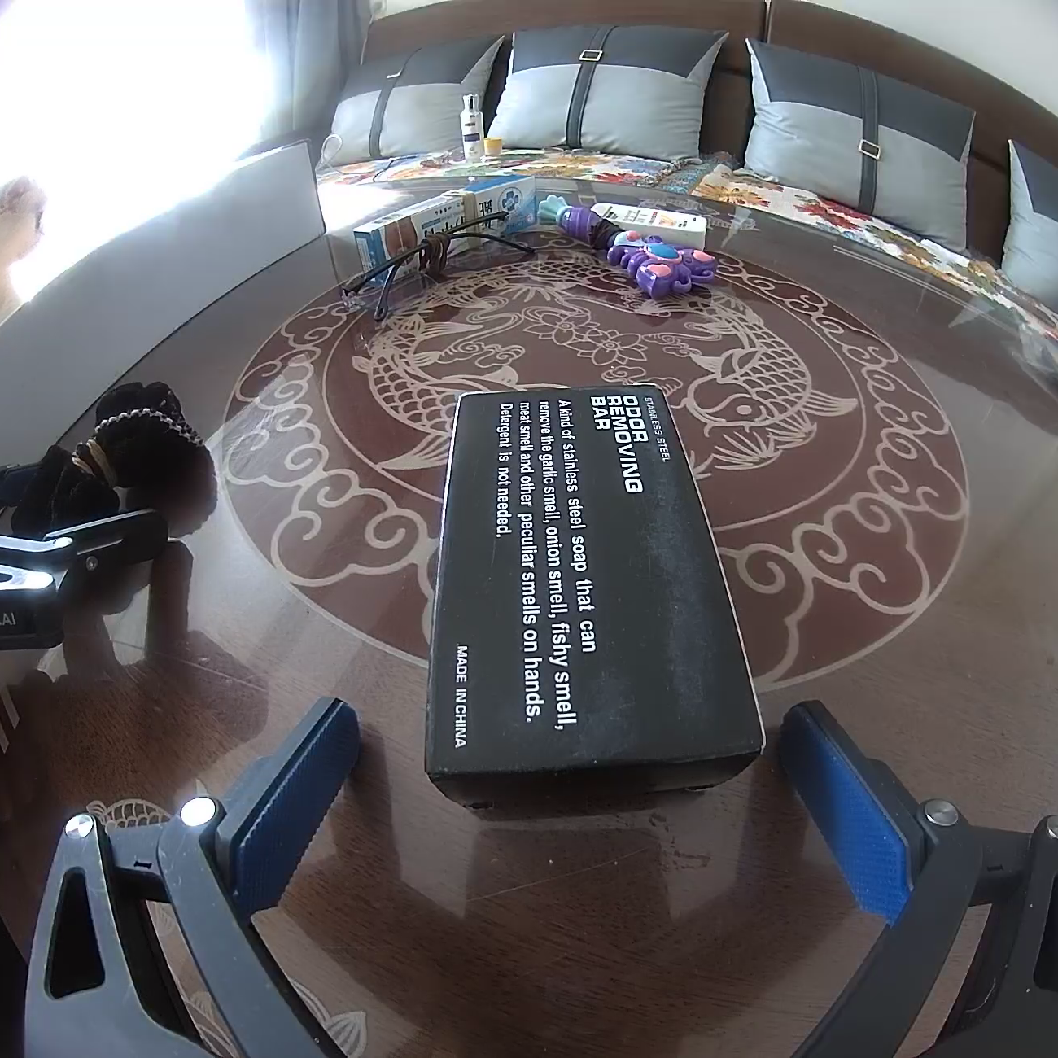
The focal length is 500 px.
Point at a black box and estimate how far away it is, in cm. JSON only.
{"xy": [591, 666], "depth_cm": 9.1}
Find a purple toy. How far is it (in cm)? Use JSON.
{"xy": [663, 269], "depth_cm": 22.8}
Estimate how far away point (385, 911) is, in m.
0.087
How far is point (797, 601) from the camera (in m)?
0.134
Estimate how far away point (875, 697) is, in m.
0.115
